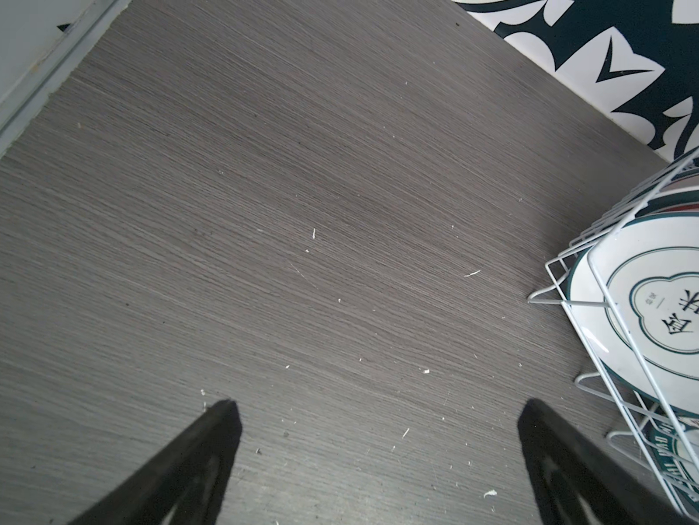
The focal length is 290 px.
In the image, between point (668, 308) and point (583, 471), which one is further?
point (668, 308)

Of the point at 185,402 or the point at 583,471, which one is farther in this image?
the point at 185,402

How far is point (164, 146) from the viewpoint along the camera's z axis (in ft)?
0.915

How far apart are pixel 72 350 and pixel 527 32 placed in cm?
62.8

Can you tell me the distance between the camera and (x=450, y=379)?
1.000ft

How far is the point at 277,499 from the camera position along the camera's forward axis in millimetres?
255

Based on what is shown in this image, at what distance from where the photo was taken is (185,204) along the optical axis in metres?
0.275

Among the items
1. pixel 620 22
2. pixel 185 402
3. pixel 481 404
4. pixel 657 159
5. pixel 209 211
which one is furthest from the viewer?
pixel 657 159

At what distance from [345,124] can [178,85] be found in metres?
0.164

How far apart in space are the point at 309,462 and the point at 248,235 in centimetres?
19.7

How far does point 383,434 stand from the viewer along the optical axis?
281mm

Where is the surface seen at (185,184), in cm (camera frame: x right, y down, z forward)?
(-14.8, -6.7, 27.8)

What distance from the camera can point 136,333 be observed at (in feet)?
0.830

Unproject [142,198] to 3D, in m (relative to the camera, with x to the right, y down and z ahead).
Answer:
(-0.178, -0.052, 0.269)

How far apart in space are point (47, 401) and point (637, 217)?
0.501 metres

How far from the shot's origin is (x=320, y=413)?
0.894ft

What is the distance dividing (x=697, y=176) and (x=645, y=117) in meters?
0.317

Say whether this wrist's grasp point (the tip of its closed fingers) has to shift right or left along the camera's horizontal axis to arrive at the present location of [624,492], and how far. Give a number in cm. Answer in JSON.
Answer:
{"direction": "right", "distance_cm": 4.8}

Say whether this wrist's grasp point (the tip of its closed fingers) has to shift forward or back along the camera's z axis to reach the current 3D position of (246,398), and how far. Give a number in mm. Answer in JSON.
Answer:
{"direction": "forward", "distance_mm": 166}

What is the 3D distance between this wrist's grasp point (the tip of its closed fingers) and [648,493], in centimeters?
6.7

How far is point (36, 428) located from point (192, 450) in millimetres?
246

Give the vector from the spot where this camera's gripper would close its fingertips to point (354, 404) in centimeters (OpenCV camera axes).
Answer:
(-0.2, 7.7, 18.3)

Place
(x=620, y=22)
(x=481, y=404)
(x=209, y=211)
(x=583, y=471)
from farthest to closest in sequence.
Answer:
(x=620, y=22)
(x=481, y=404)
(x=209, y=211)
(x=583, y=471)

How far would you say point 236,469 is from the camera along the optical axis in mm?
253

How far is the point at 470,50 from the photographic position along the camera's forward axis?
0.386m

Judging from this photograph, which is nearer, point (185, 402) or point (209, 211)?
point (185, 402)

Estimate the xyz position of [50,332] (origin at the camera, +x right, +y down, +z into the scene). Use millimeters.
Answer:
(-223, 48, 242)
